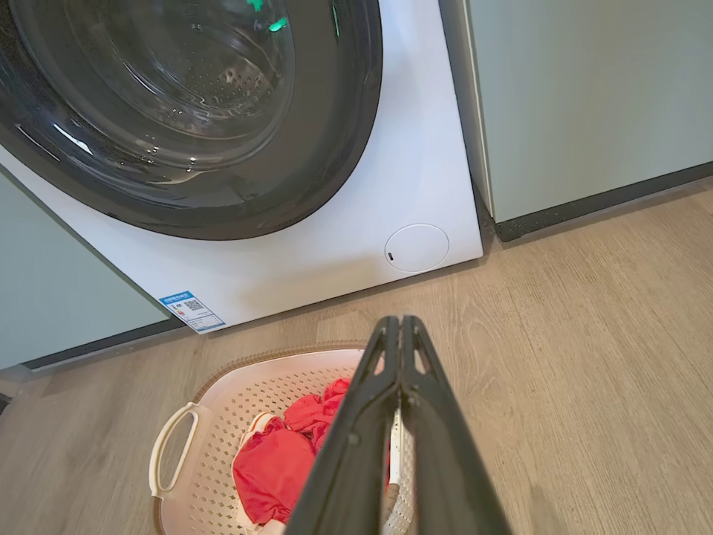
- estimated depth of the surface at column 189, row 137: 51.6 cm
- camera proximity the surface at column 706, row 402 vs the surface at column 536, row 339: the surface at column 706, row 402
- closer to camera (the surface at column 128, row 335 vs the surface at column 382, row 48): the surface at column 382, row 48
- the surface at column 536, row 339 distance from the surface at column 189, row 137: 57.7 cm
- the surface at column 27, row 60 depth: 43.2 cm
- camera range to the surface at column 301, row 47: 40.6 cm
